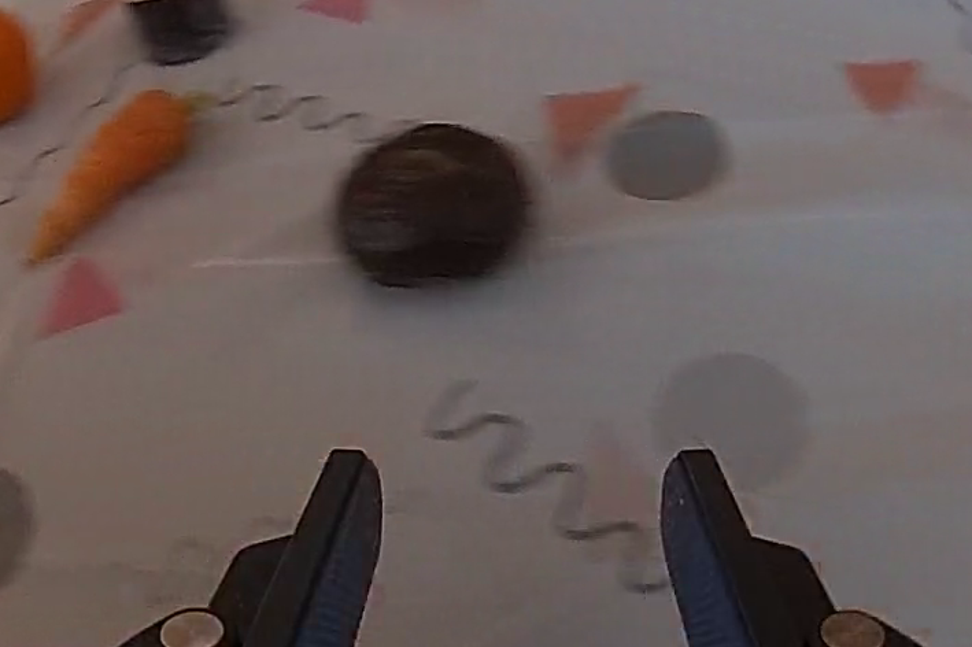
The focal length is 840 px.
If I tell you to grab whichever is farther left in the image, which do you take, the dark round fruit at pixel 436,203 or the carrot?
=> The carrot
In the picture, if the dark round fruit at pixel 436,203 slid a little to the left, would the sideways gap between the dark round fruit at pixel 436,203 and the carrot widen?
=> No
